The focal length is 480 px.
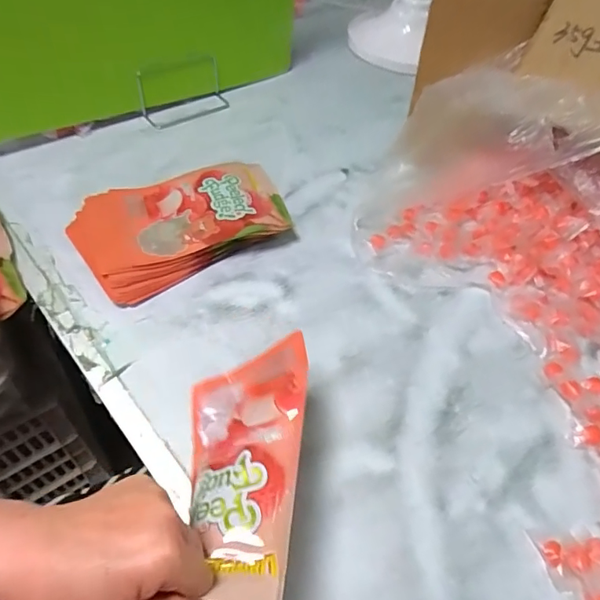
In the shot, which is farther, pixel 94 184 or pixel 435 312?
pixel 94 184

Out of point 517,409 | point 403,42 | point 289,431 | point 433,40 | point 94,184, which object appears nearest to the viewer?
point 289,431

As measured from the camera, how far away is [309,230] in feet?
2.257

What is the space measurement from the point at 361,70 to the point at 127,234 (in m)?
0.621

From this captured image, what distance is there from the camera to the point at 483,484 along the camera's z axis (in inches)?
18.58

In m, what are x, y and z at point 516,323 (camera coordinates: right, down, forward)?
(0.270, 0.029, 0.600)

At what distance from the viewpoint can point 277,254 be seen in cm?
65.5

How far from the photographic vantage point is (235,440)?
395mm

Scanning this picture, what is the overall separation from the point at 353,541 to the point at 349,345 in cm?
20.5

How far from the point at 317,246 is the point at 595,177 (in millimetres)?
353

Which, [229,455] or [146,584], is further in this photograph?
[229,455]

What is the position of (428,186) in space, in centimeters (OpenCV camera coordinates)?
(17.8, -15.7, 66.5)

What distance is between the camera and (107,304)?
22.71 inches

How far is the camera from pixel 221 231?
62.2 centimetres

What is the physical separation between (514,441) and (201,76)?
2.559ft

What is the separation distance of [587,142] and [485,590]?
43.8 cm

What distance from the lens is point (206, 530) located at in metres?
0.343

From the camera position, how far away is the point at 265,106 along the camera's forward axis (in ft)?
2.870

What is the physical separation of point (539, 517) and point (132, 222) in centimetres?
58.1

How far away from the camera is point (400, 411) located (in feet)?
1.689

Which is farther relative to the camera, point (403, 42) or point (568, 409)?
point (403, 42)

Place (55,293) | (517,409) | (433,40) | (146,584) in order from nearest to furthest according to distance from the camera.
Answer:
(146,584)
(517,409)
(55,293)
(433,40)

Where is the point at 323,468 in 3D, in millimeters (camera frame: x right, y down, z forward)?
(24, 165, 471)
